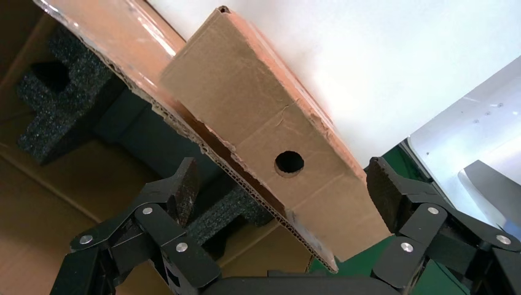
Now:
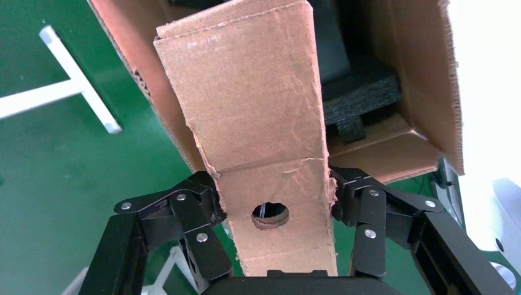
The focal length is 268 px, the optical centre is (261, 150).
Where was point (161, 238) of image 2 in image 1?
on the gripper
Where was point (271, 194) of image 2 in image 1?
moved
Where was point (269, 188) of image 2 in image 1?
moved
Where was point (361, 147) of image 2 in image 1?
[262, 245]
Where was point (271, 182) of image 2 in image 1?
moved
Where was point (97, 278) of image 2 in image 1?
on the gripper
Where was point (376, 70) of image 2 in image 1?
hidden
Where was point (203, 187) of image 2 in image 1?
on the gripper
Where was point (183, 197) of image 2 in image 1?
on the gripper
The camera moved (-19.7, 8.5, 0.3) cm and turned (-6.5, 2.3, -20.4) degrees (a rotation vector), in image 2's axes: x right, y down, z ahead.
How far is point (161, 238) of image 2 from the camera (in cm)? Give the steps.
Match in image 1: it moves with the camera, so can't triangulate
Depth ≈ 11.7 cm
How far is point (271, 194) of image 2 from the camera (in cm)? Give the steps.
Match in image 1: it moved, so can't triangulate
Depth ≈ 12.8 cm
